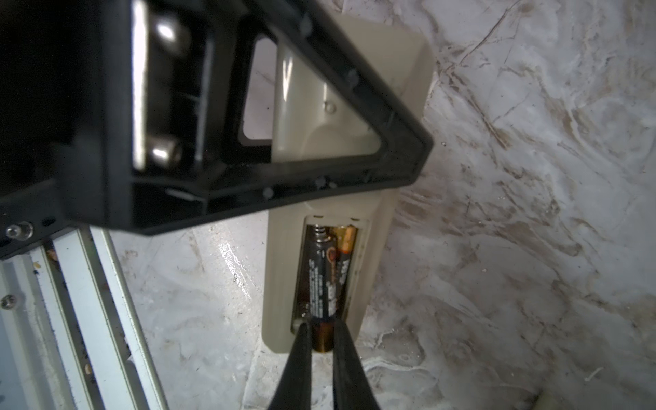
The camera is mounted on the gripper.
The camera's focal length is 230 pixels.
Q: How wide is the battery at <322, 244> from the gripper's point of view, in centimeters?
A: 1.1 centimeters
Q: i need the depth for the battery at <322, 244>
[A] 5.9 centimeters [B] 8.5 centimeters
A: B
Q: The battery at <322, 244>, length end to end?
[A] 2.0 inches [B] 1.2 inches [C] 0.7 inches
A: A
